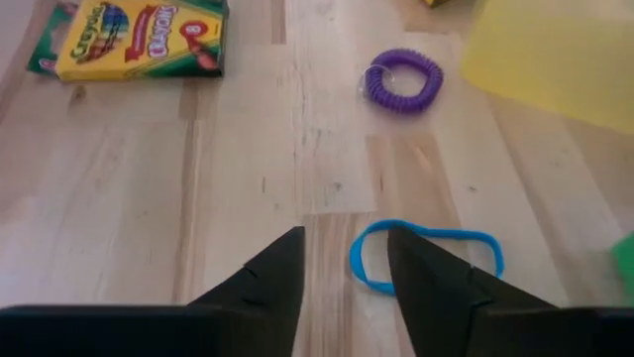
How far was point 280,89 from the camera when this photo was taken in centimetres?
20.6

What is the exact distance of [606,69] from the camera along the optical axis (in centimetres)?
17.2

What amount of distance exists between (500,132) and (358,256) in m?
0.124

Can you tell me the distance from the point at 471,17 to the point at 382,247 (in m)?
0.207

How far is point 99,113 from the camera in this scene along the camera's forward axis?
188 mm

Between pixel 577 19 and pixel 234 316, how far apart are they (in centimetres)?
20.3

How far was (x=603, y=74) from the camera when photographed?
0.575 ft

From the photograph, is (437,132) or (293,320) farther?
(437,132)

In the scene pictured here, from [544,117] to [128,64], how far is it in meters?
0.267

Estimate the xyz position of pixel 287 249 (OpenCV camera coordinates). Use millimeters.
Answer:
(-8, 18, 85)

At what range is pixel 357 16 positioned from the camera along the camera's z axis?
9.65 inches

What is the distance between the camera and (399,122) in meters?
0.199

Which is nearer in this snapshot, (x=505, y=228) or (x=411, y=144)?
(x=505, y=228)

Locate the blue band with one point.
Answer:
(458, 234)

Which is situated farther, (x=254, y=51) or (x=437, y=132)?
(x=254, y=51)

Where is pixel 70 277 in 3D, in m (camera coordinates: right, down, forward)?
(-0.114, 0.044, 0.146)

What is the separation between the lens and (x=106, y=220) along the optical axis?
0.159 m

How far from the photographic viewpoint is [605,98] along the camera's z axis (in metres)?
0.188
